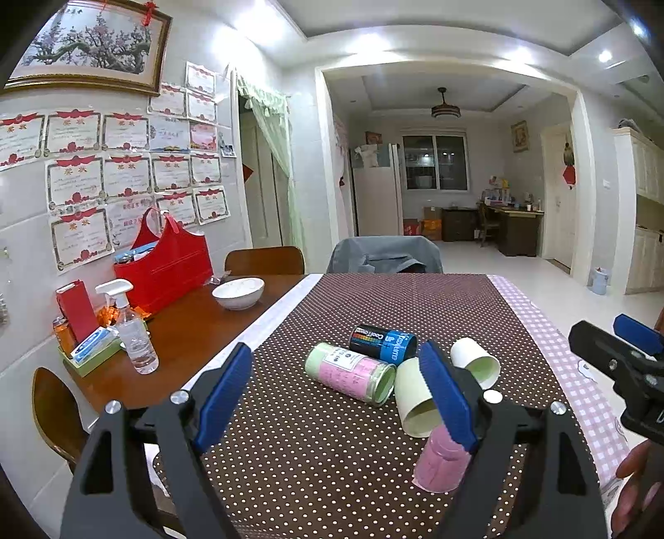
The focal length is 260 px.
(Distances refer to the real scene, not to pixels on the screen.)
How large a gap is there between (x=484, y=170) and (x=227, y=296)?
520.4 centimetres

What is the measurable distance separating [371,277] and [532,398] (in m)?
0.655

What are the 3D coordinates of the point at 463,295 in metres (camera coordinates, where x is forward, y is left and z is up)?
(0.659, -0.371, -0.052)

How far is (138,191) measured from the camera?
2.653 feet

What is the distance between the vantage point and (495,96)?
256.5 cm

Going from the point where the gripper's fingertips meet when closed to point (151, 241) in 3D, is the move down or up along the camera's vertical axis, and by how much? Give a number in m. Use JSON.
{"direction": "up", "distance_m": 0.188}

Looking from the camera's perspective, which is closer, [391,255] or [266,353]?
[266,353]

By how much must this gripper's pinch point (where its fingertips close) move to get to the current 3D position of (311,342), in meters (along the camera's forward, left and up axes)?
(0.399, 0.046, -0.103)

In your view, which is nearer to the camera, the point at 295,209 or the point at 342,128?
the point at 295,209

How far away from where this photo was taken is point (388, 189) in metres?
3.693

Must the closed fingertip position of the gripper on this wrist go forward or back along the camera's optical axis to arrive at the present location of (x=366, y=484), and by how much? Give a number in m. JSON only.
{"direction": "forward", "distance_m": 0.088}

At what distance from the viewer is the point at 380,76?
2.547 m

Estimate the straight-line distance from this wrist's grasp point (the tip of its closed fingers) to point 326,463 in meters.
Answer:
0.227

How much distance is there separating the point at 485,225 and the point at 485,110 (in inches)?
86.68

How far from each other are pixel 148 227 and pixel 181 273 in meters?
0.285

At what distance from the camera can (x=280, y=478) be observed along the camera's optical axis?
23.2cm

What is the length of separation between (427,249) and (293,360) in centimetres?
82.7

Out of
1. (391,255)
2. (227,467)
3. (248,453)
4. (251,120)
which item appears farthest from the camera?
(251,120)

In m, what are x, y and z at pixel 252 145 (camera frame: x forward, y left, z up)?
(2.207, 0.799, 1.312)

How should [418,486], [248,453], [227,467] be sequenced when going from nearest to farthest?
[418,486]
[227,467]
[248,453]

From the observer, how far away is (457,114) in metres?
2.805

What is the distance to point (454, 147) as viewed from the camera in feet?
13.660

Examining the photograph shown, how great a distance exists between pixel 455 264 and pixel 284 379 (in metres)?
3.350

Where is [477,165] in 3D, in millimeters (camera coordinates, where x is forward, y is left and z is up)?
(4115, -2849, 2218)

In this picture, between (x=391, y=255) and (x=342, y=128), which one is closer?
(x=391, y=255)

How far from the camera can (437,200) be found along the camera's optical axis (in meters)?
4.639

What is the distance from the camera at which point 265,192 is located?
238.9 centimetres
